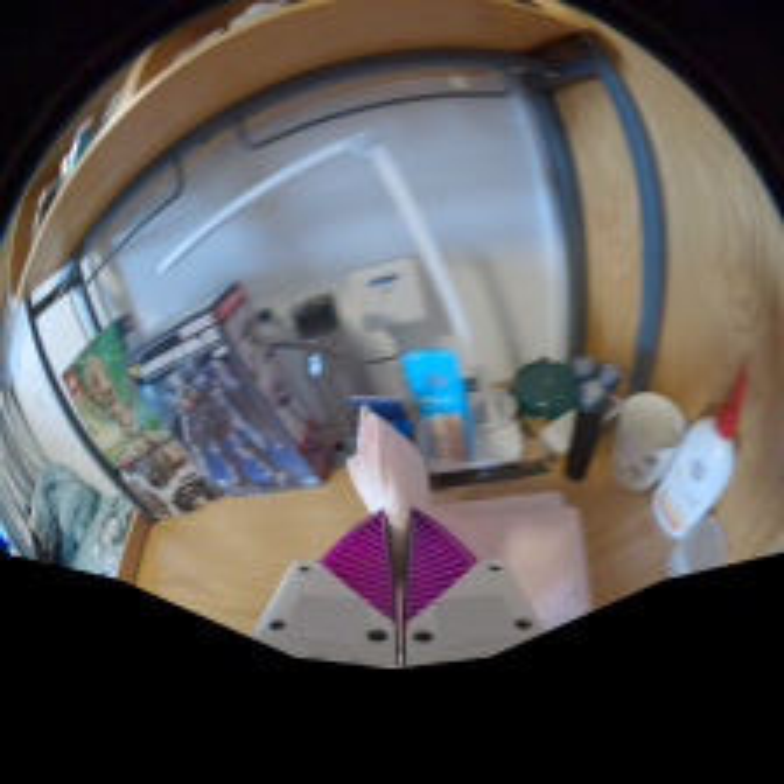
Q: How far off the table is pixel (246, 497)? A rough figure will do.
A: roughly 0cm
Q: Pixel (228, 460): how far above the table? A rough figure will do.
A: roughly 9cm
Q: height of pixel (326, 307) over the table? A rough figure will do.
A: roughly 25cm
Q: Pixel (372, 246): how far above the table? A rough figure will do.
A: roughly 28cm
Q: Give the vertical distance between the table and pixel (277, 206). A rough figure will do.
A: roughly 38cm
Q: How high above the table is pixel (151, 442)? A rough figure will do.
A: roughly 16cm
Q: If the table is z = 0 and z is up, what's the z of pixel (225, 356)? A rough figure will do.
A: roughly 25cm
